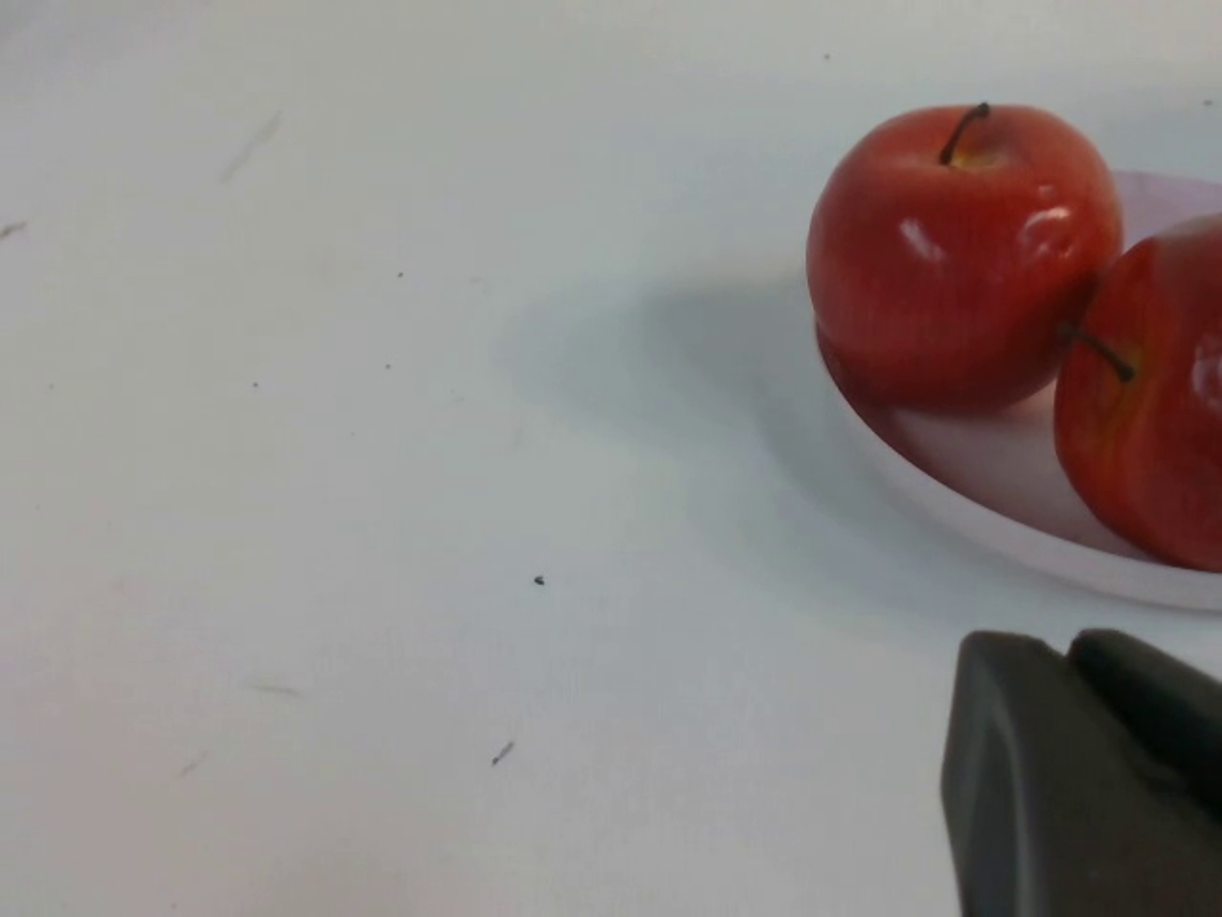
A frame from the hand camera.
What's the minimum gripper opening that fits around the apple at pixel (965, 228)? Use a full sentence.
To fit around the apple at pixel (965, 228), the fingers should spread 7 cm.

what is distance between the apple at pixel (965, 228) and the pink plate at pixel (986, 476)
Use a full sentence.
Taking depth into account, the apple at pixel (965, 228) and the pink plate at pixel (986, 476) are 7 cm apart.

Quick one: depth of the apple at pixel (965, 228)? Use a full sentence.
The camera sees the apple at pixel (965, 228) at a depth of 28 cm.

